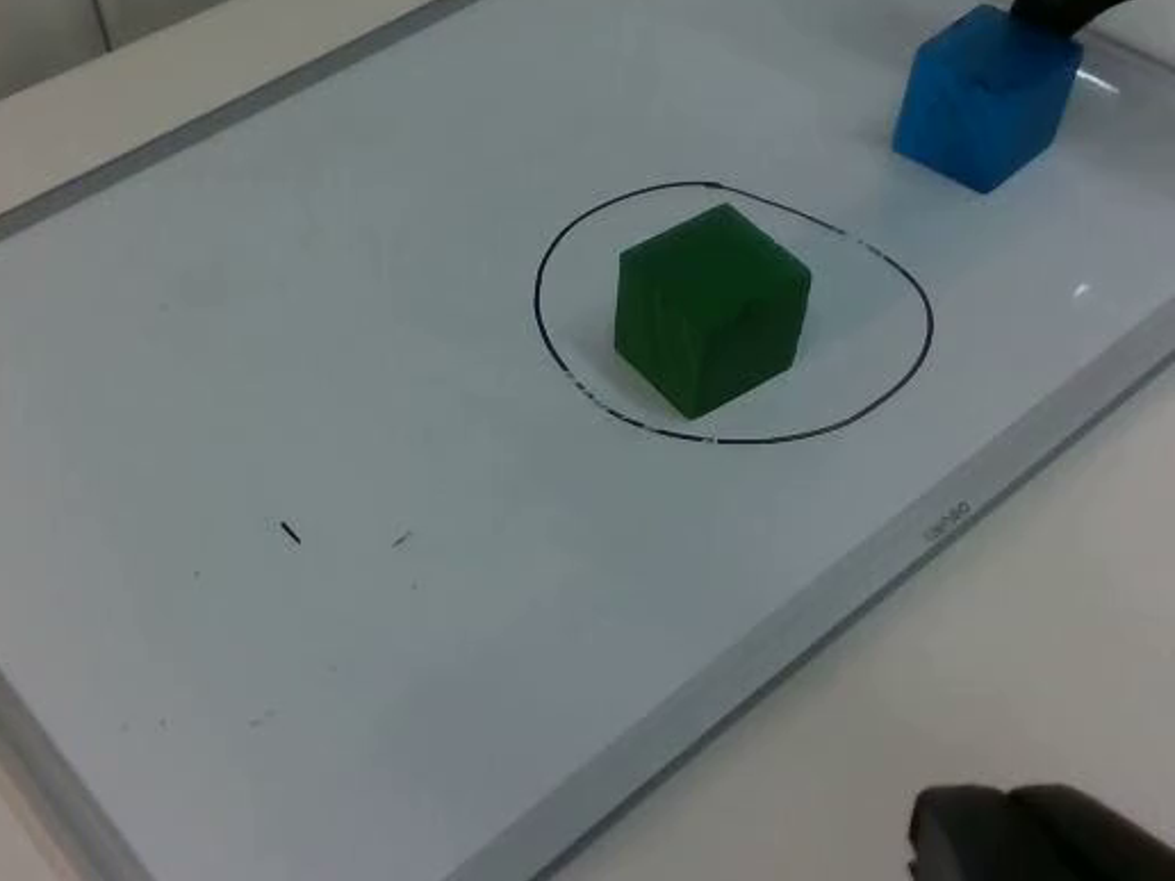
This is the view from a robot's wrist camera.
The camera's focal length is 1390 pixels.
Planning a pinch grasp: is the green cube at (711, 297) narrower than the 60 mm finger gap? No
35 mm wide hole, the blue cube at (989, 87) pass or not No
